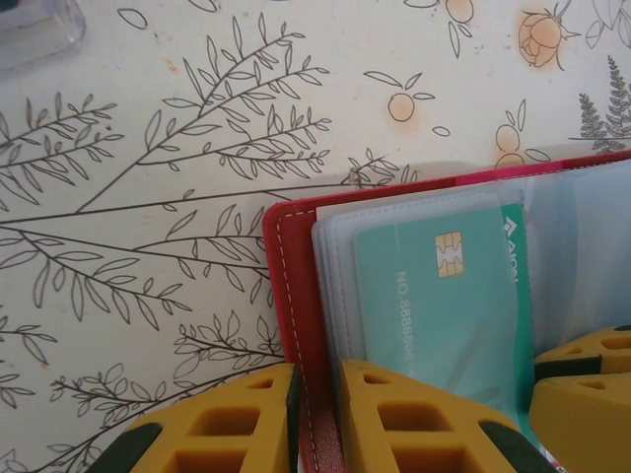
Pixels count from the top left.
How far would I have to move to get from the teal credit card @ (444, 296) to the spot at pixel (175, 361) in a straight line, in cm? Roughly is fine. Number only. 7
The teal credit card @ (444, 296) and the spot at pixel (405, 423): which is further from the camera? teal credit card @ (444, 296)
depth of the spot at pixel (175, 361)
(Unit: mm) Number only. 92
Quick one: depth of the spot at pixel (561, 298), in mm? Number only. 128
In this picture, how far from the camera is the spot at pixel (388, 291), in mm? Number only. 95
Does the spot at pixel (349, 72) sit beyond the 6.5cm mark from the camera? yes
